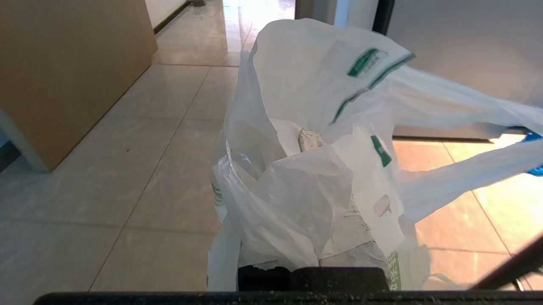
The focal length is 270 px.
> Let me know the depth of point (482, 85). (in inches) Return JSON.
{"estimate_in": 42.9}
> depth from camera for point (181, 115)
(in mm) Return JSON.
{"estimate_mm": 1405}
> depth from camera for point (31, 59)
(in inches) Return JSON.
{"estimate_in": 38.9}
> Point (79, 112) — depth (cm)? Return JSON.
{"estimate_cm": 121.8}
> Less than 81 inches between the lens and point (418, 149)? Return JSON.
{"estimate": true}
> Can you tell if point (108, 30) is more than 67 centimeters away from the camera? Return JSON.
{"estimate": true}
